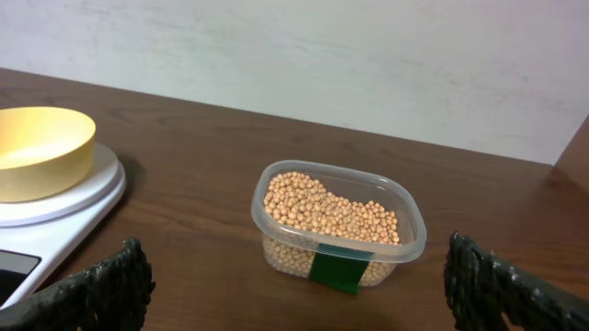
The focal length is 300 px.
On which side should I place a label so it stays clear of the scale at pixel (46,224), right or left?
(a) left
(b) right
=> (b) right
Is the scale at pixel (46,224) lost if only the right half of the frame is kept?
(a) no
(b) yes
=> (b) yes
